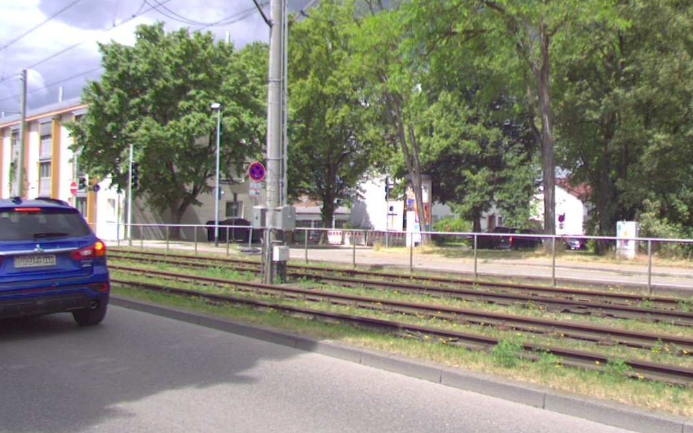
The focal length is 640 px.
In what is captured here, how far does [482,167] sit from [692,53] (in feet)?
47.1

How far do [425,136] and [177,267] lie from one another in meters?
20.1

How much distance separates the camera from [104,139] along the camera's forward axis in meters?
35.7

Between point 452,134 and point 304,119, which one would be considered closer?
point 452,134

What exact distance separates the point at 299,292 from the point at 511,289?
4149 mm

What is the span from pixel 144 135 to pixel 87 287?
2761 centimetres

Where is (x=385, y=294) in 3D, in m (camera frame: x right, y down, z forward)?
(0.80, 1.48, 12.61)

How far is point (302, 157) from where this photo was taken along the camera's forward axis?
47.9 m

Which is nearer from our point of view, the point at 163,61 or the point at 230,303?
the point at 230,303

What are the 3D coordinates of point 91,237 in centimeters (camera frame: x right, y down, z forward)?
(-277, 21, 752)

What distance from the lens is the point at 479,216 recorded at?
1346 inches

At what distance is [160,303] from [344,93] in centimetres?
3384

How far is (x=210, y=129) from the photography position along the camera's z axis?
3512 centimetres

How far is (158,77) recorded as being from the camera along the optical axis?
35.0 metres

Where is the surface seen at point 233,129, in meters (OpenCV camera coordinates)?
(-6.26, -4.75, 36.99)

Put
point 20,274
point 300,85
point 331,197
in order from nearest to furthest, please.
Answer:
point 20,274
point 300,85
point 331,197

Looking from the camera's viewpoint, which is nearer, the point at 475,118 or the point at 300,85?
the point at 475,118

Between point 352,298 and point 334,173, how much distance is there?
37012 mm

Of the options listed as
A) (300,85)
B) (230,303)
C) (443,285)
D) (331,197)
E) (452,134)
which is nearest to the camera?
(230,303)

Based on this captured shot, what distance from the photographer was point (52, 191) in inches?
1884

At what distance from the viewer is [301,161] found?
2326 inches

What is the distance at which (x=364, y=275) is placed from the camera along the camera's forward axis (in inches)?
608

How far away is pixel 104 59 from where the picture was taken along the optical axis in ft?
118
